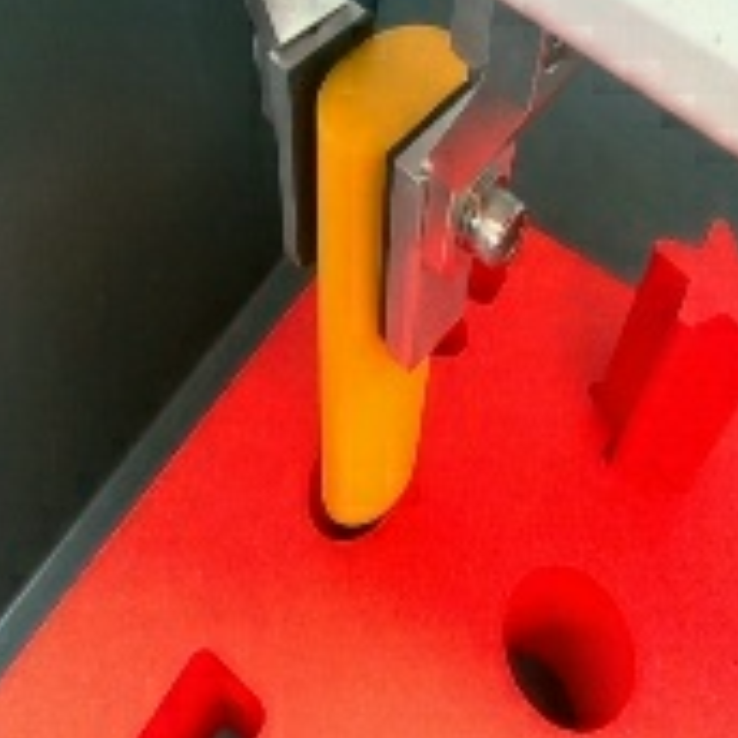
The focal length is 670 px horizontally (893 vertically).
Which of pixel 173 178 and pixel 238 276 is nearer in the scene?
pixel 173 178

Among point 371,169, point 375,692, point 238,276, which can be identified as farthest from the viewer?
point 238,276

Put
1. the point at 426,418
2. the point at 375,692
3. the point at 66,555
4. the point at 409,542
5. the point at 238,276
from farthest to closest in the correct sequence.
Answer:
1. the point at 238,276
2. the point at 66,555
3. the point at 426,418
4. the point at 409,542
5. the point at 375,692

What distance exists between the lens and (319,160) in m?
0.128

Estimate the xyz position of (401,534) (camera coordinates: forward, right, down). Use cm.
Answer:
(19.4, 0.9, 3.6)

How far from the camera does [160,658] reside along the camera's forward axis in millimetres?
172

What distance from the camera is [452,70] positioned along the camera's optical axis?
0.426ft

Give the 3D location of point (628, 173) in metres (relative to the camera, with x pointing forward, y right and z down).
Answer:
(0.293, 0.111, -0.063)

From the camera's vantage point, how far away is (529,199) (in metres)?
0.310

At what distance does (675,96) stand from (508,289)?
0.579ft

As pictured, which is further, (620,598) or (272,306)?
(272,306)

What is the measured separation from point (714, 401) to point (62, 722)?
7.18 inches

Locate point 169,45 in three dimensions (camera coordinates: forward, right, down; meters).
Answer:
(0.240, -0.072, -0.087)

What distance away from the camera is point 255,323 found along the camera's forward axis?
29.4 centimetres

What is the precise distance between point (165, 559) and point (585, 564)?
0.393 ft

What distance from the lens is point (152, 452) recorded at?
0.259m

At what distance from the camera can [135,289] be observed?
0.249 meters

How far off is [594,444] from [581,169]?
123 mm

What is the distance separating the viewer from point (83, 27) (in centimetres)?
21.2

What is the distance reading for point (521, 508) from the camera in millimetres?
201

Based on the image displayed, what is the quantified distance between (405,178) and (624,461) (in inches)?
4.88

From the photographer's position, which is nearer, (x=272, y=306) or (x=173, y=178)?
(x=173, y=178)

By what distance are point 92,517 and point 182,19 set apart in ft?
0.463
